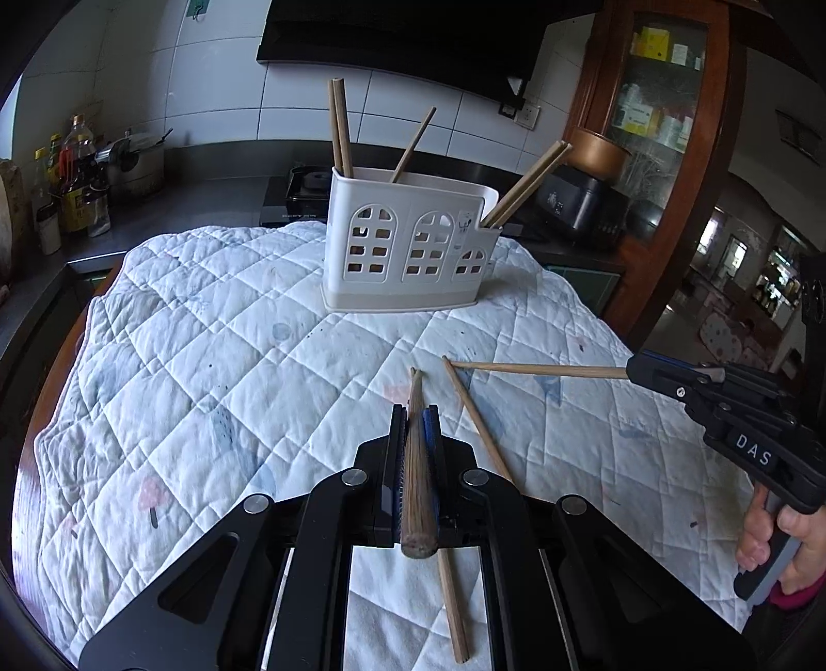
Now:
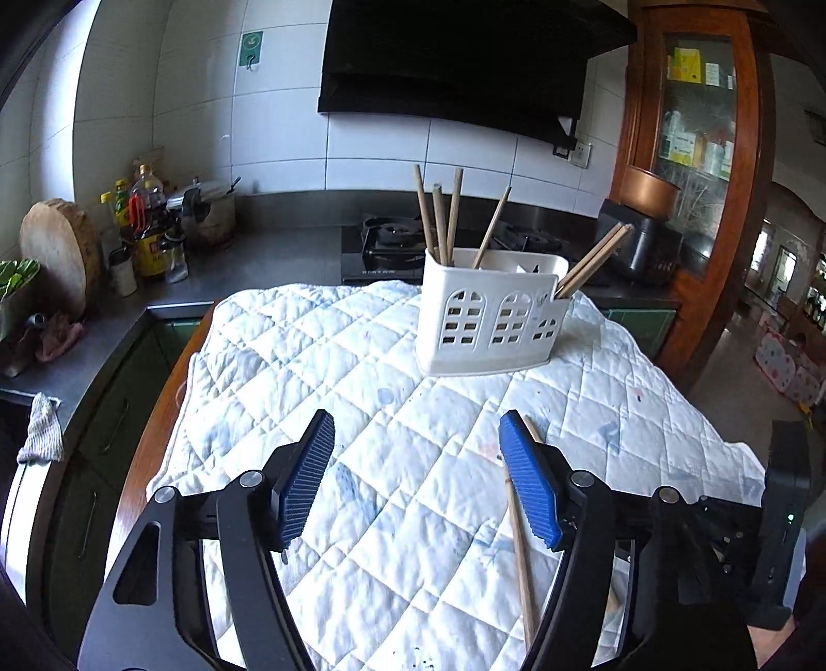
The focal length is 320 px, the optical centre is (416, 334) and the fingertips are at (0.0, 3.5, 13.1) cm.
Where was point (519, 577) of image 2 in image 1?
[438, 557]
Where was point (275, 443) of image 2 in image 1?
[158, 385]
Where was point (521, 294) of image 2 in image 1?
[439, 215]
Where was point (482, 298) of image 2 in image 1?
[392, 217]
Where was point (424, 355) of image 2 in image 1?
[329, 288]
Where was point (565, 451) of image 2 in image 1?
[493, 399]
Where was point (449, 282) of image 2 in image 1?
[354, 196]
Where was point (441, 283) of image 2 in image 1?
[344, 197]
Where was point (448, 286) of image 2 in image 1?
[352, 201]
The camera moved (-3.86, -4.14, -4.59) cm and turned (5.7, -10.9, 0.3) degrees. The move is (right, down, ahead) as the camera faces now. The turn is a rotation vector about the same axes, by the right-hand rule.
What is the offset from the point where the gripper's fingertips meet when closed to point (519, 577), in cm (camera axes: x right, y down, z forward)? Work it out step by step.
Same point in image 1: (438, 557)
Lens distortion: too large to triangulate
Estimated depth ≈ 18.6 cm
Right of the camera ≈ 8.1 cm
Down from the camera ≈ 19.0 cm
From the fingertips = (right, down, depth) − fingertips = (8.1, 19.0, 18.6) − (0.0, 3.5, 13.1) = (8.1, 15.5, 5.5) cm
If I closed now, would that point be between the fingertips? no
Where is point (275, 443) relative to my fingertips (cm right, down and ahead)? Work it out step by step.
Same point in image 1: (158, 385)
Lens distortion: too large to triangulate
Estimated depth ≈ 28.0 cm
Right of the camera ≈ -13.9 cm
Down from the camera ≈ 10.8 cm
From the fingertips = (right, down, depth) − fingertips = (-13.9, 10.8, 28.0) − (0.0, 3.5, 13.1) = (-13.9, 7.3, 14.9) cm
If I closed now, would that point be between the fingertips? no
